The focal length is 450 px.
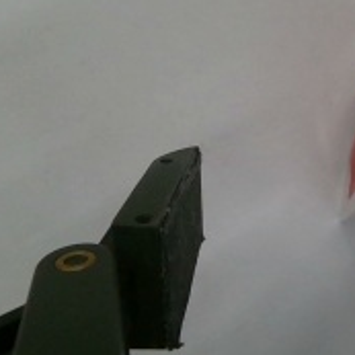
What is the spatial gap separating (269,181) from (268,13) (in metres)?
0.08

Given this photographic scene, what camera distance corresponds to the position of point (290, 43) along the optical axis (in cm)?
19.0

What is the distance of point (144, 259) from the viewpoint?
0.255ft

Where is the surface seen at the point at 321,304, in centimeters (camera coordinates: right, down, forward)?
(5.2, 4.6, 15.5)

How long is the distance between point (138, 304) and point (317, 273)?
9.8 centimetres

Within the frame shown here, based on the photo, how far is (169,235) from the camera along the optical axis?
8.1 cm

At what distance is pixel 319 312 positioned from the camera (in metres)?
0.15

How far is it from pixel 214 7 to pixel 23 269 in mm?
130

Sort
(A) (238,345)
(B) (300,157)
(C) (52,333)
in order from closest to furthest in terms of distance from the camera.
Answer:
1. (C) (52,333)
2. (A) (238,345)
3. (B) (300,157)

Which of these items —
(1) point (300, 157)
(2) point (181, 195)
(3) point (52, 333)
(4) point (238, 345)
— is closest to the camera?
(3) point (52, 333)

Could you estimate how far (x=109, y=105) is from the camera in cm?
18.2

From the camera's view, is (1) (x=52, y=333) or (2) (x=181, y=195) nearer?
(1) (x=52, y=333)

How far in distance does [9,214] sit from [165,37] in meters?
0.09

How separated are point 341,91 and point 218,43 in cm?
5.7

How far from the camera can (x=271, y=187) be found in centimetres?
16.9

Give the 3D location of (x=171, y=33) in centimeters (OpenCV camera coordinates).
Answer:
(-0.2, -6.1, 19.2)

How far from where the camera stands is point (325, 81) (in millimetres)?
184

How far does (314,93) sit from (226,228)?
7.0cm

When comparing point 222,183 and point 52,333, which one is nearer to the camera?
point 52,333

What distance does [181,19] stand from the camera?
194 millimetres

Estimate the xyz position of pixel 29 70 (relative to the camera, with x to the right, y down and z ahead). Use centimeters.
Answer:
(-5.6, -4.2, 18.7)

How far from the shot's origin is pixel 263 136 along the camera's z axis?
17.6 centimetres
